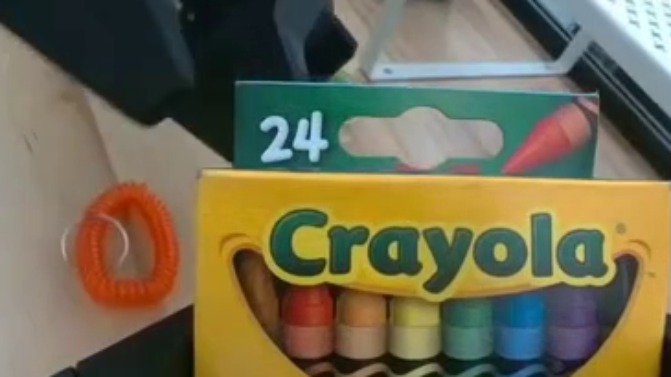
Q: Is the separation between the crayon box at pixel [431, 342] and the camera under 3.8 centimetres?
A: no
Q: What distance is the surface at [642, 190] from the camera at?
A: Somewhere near 8.2 centimetres.
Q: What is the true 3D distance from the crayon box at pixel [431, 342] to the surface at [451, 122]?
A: Estimated: 4.2 centimetres.
